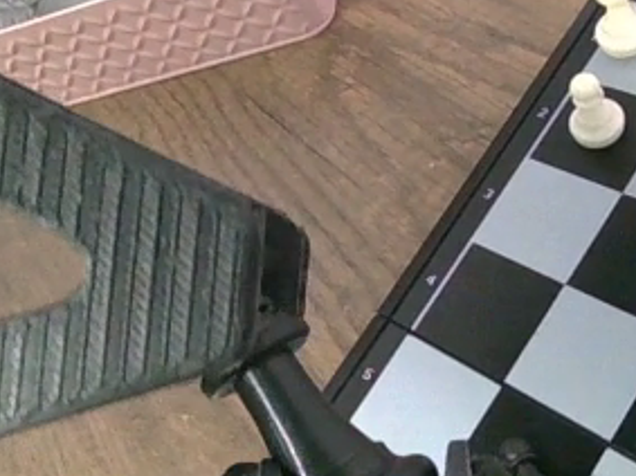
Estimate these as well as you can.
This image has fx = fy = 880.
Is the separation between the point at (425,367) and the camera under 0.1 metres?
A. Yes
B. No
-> B.
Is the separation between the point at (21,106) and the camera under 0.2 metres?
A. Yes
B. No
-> A.
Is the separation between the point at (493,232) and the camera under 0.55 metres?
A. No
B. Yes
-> B.
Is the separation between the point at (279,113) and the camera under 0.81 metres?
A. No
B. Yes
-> B.
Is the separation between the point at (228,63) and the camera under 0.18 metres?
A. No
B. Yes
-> A.
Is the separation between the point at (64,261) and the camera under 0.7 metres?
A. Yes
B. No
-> A.
